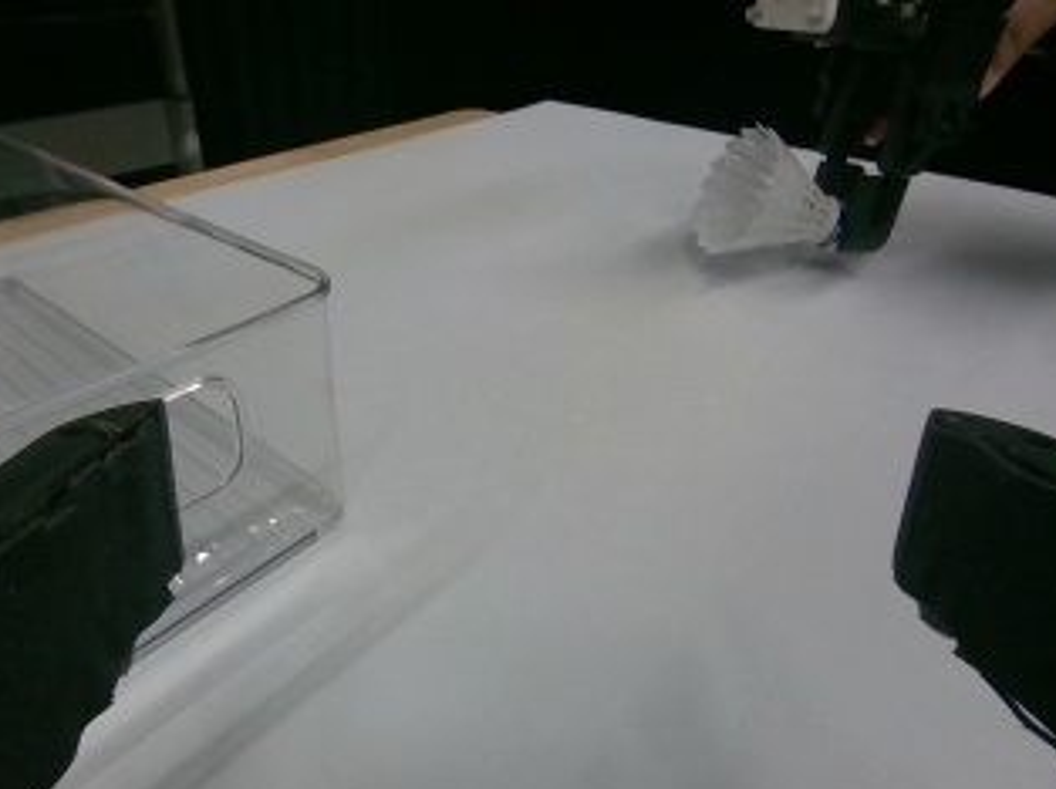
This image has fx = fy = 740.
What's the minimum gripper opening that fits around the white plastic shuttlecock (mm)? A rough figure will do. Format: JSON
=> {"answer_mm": 56}
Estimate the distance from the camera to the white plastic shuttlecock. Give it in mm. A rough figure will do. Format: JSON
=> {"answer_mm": 368}
